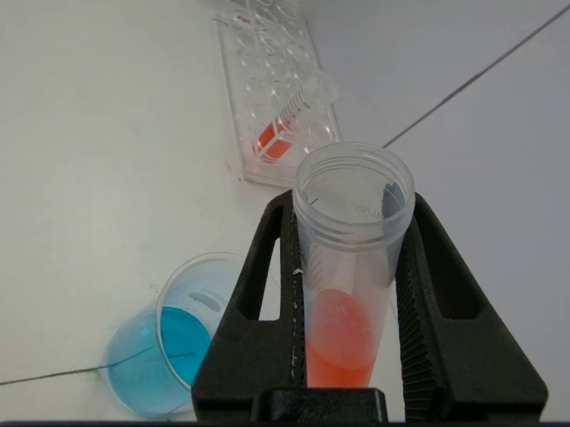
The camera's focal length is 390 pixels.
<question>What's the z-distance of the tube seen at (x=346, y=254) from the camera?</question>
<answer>approx. 104 mm</answer>
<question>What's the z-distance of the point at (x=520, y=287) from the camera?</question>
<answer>approx. 331 mm</answer>
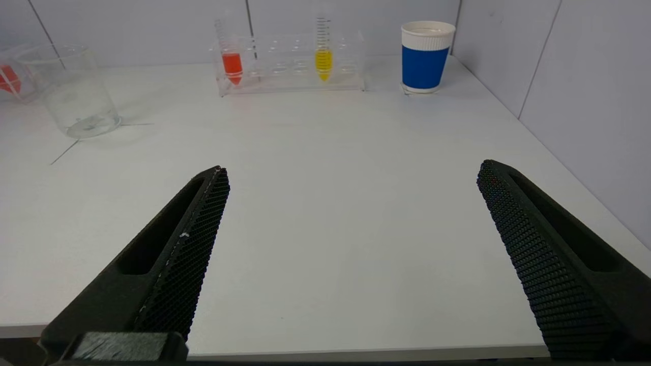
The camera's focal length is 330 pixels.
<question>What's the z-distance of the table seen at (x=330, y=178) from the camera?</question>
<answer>approx. 353 mm</answer>
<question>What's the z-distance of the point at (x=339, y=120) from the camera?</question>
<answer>approx. 455 mm</answer>
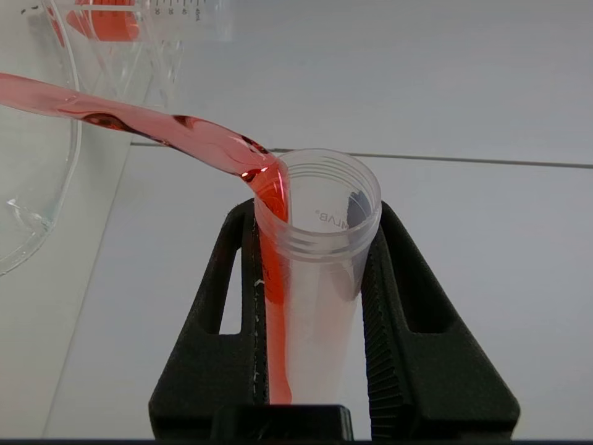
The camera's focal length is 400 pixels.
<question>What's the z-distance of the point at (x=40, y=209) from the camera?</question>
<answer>approx. 265 mm</answer>
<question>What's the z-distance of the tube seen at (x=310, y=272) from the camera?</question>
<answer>approx. 145 mm</answer>
